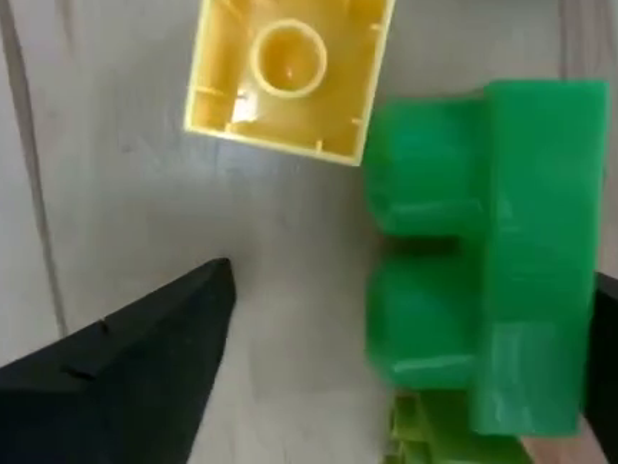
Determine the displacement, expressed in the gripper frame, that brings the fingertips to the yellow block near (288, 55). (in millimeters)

Left: 21 mm, then up: 51 mm, then back: 10 mm.

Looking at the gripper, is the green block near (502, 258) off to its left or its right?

Right.

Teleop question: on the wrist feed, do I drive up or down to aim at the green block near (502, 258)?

Up.

